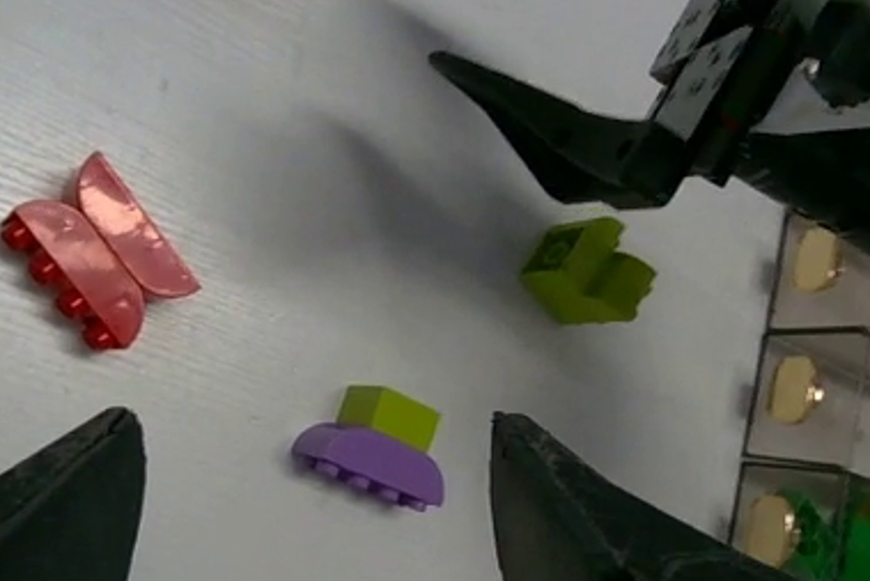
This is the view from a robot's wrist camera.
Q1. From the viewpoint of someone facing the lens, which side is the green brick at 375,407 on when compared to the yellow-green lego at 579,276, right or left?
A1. right

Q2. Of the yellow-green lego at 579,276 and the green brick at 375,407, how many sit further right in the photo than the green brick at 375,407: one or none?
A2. one

